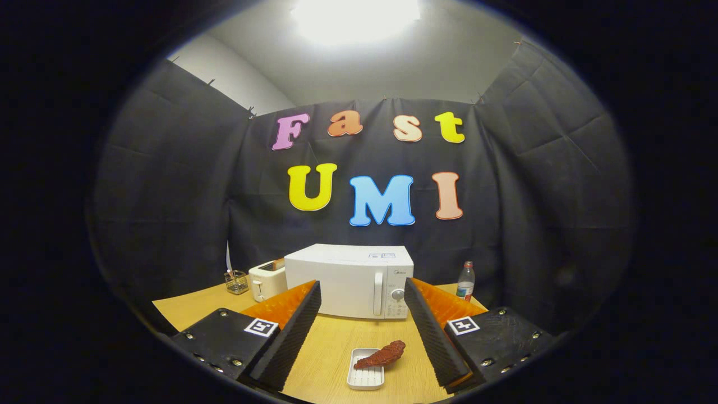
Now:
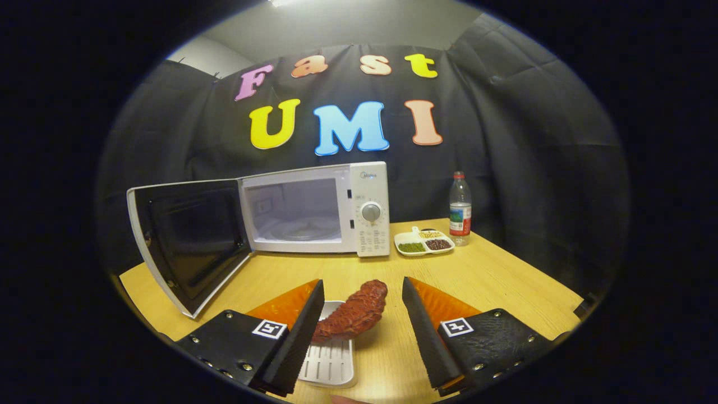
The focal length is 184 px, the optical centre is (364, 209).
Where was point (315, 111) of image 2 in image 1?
[351, 181]
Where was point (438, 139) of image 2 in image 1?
[459, 213]
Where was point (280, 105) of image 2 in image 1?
[318, 168]
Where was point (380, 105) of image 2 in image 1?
[410, 179]
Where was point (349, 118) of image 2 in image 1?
[381, 191]
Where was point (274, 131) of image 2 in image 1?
[312, 195]
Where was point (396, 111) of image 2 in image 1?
[424, 185]
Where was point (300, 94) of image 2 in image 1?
[337, 158]
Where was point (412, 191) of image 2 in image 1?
[430, 260]
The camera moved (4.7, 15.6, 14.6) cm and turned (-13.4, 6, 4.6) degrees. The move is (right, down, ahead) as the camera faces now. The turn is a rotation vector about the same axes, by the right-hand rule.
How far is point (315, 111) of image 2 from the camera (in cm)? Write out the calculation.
In image 1: (351, 181)
Lens distortion: too large to triangulate
Depth ≈ 77.0 cm
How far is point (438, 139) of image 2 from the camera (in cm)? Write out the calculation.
In image 1: (459, 213)
Lens distortion: too large to triangulate
Depth ≈ 79.3 cm
